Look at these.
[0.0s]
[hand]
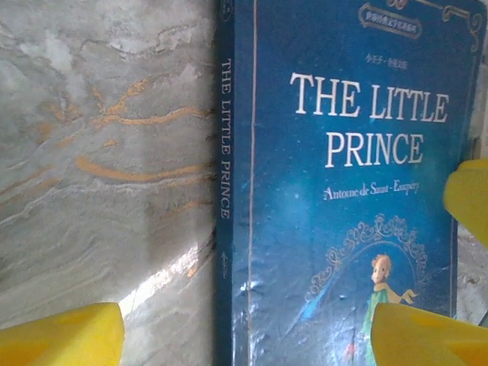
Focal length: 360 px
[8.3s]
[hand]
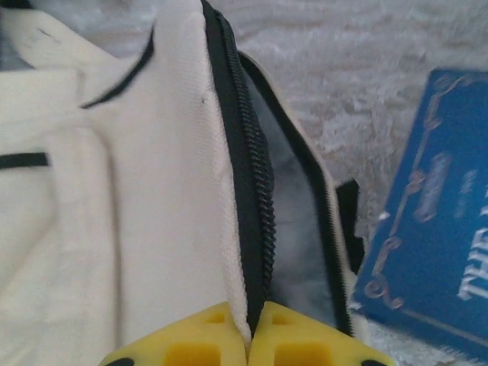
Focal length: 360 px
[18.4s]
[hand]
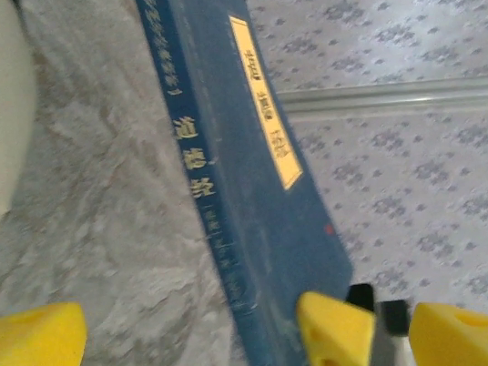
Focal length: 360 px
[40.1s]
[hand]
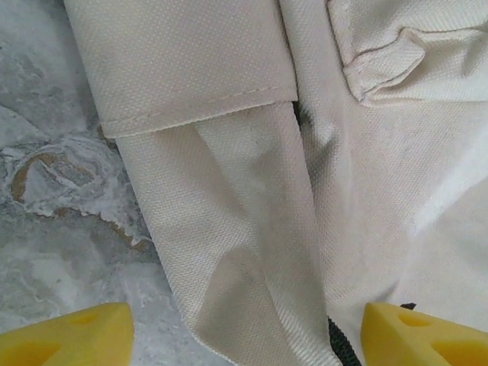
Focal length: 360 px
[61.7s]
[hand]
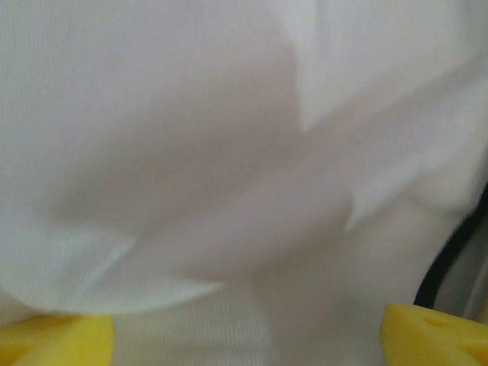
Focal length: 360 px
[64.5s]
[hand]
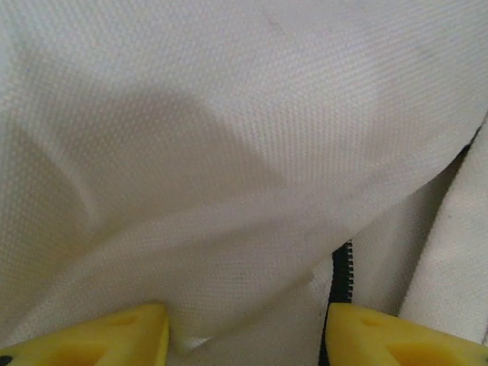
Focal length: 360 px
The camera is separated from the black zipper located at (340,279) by 9.3cm.
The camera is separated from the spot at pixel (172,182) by 7.4cm.
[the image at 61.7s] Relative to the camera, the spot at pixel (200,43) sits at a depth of 9.7cm.
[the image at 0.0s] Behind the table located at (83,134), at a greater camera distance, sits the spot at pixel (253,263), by 2.6cm.
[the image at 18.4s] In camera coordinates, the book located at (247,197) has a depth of 14.0cm.
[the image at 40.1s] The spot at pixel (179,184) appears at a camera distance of 10.0cm.
